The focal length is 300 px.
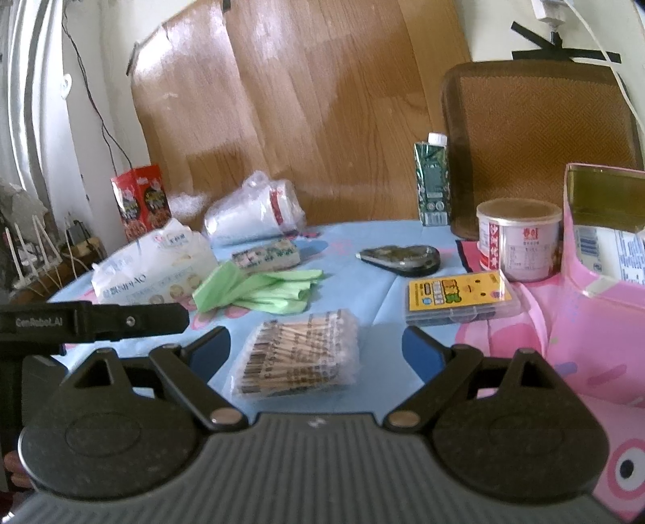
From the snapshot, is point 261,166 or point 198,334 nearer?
point 198,334

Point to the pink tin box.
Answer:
[605,306]

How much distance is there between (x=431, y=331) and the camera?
18.8cm

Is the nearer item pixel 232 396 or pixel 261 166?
pixel 232 396

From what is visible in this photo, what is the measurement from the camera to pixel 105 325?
0.128m

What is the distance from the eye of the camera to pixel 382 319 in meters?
0.215

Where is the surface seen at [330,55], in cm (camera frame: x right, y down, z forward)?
(2.2, -33.4, 40.6)

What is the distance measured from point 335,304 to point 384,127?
32.5cm

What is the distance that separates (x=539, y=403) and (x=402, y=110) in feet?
1.505

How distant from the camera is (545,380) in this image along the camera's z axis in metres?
0.061

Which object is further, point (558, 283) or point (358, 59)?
point (358, 59)

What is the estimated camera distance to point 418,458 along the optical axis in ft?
0.144

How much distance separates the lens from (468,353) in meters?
0.083

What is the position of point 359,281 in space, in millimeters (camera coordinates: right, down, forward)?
(39, 18, 277)

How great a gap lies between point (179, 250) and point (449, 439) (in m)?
0.332

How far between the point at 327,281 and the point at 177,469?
25.7cm

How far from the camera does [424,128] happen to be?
0.415 m

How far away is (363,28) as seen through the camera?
0.361 m
